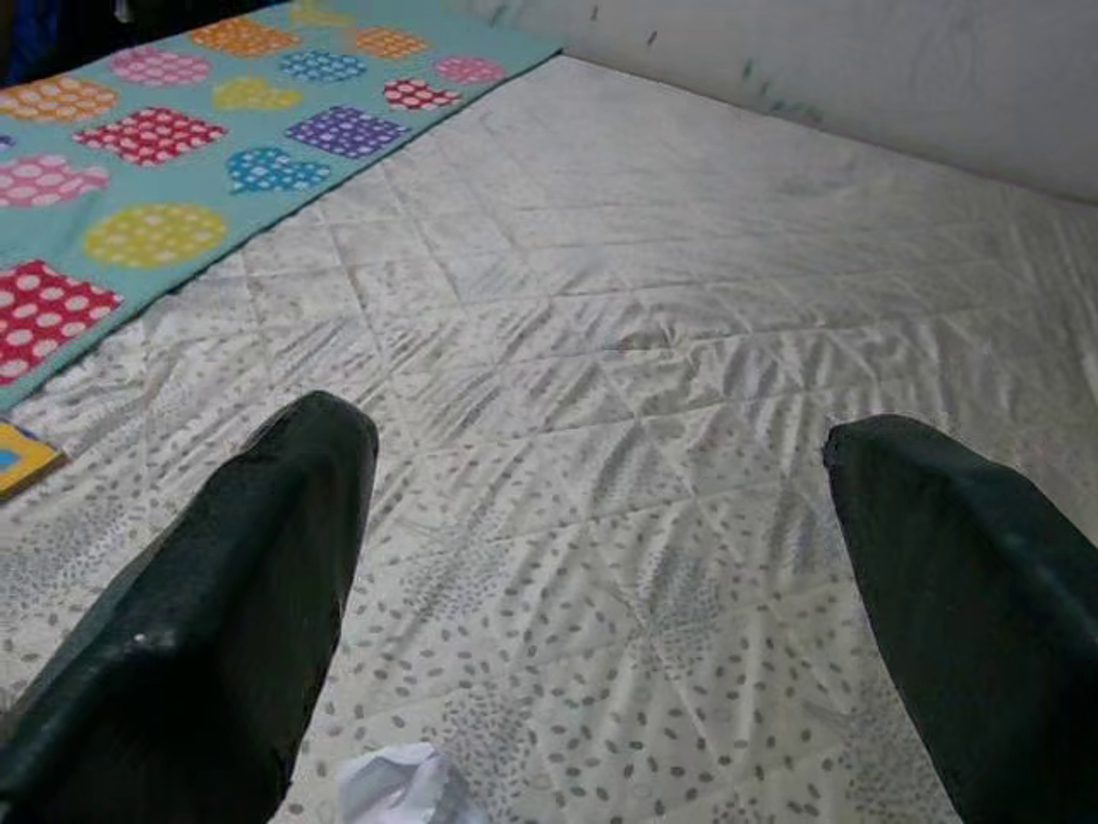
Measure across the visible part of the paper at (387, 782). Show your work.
Actual span ≈ 6.7 cm
Edge pixels: (338, 782), (465, 782)
Span in the image = 465 - 338 = 127 px
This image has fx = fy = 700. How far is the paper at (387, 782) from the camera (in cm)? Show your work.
Distance = focal length · actual span / span in the image = 700 · 6.7 / 127 = 36.9 cm
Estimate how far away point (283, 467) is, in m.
0.072
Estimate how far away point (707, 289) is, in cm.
81.9
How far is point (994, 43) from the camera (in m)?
1.144
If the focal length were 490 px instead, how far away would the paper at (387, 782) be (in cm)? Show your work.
Distance = focal length · actual span / span in the image = 490 · 6.7 / 127 = 25.9 cm
